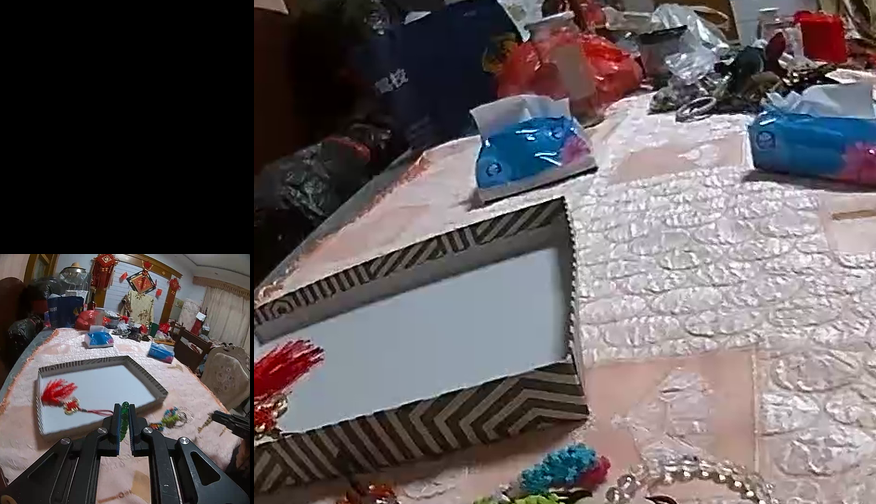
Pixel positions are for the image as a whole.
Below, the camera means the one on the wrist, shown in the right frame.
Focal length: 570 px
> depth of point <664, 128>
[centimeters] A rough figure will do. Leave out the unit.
72
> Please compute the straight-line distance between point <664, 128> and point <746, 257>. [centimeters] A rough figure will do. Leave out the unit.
38
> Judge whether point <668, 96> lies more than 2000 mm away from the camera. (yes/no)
no
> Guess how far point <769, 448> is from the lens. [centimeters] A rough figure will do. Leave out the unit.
22
